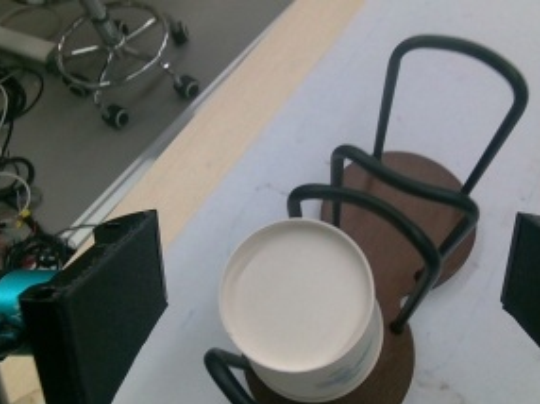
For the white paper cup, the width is 5 cm.
